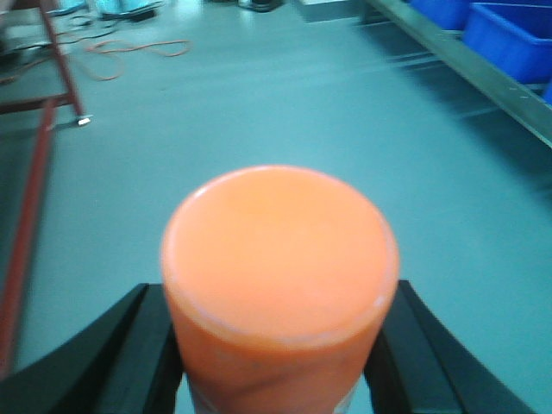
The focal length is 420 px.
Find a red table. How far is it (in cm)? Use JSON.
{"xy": [61, 61], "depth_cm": 176.9}
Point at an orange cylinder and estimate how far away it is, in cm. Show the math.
Position in the image: (281, 250)
Edges: (165, 289), (395, 289)
Apparent span = 395 - 165 = 230 px
True span ≈ 4.9 cm
Depth = focal length × true span / apparent span = 420 × 4.9 / 230 = 8.9 cm
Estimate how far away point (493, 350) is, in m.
1.174
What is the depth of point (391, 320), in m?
0.105
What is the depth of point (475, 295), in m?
1.299
